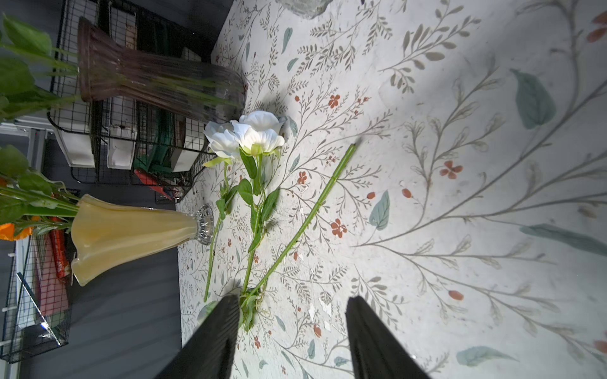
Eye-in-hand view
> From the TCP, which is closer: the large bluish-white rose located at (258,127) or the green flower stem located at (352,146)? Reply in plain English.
The green flower stem is closer.
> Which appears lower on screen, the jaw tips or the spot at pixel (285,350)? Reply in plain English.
In the photo, the spot at pixel (285,350) appears lower than the jaw tips.
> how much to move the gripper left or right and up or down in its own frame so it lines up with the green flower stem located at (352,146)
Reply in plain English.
Shift 5.5 cm to the right and 2.8 cm up.
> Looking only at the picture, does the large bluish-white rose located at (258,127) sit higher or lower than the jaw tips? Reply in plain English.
In the picture, the large bluish-white rose located at (258,127) appears higher than the jaw tips.
